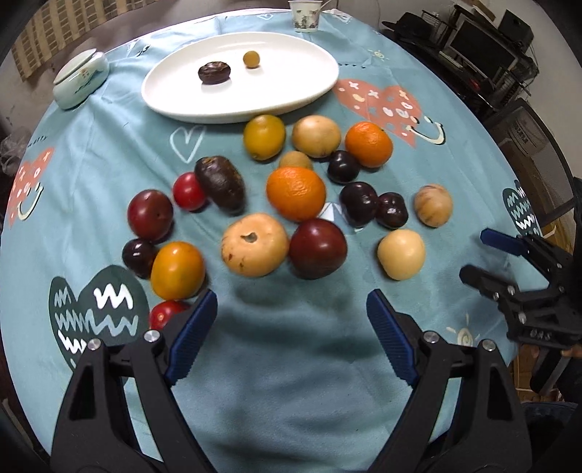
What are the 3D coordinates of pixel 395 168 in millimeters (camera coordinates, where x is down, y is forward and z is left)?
(-66, 213, -112)

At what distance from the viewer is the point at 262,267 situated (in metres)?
0.139

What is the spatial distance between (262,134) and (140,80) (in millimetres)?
284

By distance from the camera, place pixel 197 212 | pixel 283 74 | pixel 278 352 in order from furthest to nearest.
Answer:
pixel 283 74
pixel 197 212
pixel 278 352

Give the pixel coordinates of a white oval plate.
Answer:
[291,98]

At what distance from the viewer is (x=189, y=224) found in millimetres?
167

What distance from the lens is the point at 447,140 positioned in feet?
0.809

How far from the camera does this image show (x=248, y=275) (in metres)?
0.139

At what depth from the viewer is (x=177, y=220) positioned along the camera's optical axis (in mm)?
167

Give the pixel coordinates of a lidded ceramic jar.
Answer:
(81,78)

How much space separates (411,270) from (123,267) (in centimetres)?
22.7

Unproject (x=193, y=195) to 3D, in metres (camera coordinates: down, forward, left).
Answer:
(-0.026, 0.155, 0.073)

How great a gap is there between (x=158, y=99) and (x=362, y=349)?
0.326m

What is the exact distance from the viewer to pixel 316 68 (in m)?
0.252

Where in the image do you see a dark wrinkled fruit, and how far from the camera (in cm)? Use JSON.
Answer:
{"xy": [214, 73], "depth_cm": 21.7}

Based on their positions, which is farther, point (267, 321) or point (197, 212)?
point (197, 212)

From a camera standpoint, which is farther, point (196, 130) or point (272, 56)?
point (272, 56)

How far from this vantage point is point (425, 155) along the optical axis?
22.8 cm

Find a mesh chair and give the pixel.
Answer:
(527, 145)

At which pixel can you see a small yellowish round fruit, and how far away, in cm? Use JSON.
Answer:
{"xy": [251, 59], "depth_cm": 23.8}

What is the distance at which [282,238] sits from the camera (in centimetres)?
14.5

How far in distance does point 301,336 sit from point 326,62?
1.064ft

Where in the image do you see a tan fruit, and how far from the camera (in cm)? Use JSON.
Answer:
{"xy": [254, 245], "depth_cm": 13.8}
